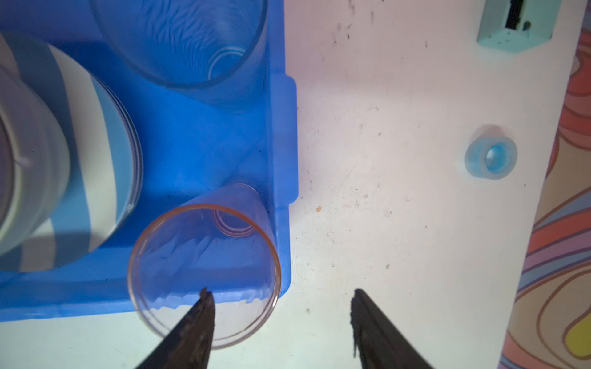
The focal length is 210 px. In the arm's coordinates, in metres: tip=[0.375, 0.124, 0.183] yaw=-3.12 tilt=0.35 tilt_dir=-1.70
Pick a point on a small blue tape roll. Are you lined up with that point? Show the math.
Small blue tape roll: pixel (490, 156)
Going straight down, the gripper lands at: (276, 239)
Error right in the picture ≈ 0.286 m
Error up in the picture ≈ 0.061 m
Picture right, in the arm's axes = (cos(yaw), sin(yaw)) = (cos(-3.12), sin(-3.12)) = (-1.000, -0.022)
Picture up, in the arm's axes = (-sin(yaw), cos(yaw)) = (0.022, -1.000)
Move = error right · picture right + error up · picture up = 0.286 · (-1.000, -0.022) + 0.061 · (0.022, -1.000) = (-0.285, -0.067) m
Goal = tip + move = (0.375, 0.124) + (-0.285, -0.067) = (0.090, 0.057) m
Length of the move = √((-0.285)² + (-0.067)²) = 0.293 m
Lined up (within 0.02 m)? 0.293 ≥ 0.02, so no
